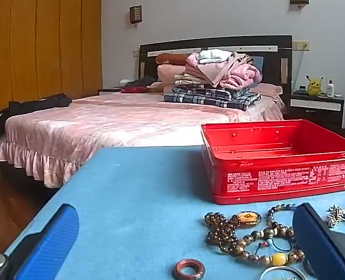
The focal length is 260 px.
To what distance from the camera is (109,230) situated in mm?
304

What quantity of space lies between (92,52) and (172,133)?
10.687ft

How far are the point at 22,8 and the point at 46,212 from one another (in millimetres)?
3349

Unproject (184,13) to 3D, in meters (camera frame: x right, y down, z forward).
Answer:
(0.134, -1.533, 2.893)

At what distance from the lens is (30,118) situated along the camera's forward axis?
141.5 cm

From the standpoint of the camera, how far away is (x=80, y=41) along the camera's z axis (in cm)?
349.1

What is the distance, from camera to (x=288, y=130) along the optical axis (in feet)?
1.806

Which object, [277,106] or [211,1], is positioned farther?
[211,1]

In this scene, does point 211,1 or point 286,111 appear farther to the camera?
point 211,1

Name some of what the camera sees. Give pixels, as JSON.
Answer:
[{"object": "ring", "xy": [188, 269]}]

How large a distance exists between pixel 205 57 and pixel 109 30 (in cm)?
263.0

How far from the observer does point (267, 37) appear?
2.383 m

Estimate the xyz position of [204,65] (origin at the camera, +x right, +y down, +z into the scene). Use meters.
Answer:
(0.199, -0.474, 1.601)

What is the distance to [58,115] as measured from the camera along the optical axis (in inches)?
57.43

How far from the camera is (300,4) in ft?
6.948

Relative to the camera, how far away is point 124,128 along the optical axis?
103.9 centimetres

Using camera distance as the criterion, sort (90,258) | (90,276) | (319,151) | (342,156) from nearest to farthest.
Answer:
1. (90,276)
2. (90,258)
3. (342,156)
4. (319,151)

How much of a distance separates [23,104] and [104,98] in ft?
2.617
